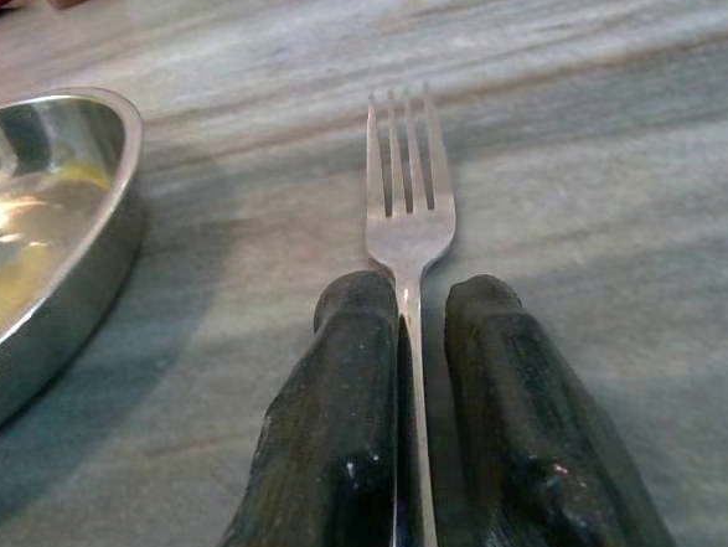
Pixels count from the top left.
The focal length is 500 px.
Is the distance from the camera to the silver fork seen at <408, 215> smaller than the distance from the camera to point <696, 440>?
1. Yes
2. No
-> 2
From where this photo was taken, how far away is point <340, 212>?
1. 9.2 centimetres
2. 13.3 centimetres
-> 2
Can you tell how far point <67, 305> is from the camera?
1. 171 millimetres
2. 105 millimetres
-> 2
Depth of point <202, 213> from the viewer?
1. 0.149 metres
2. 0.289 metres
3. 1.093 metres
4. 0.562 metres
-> 1
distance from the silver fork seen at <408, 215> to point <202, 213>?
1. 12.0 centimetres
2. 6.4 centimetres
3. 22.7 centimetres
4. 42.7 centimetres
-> 2
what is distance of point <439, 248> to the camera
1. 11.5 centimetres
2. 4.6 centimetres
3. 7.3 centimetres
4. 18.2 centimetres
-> 1
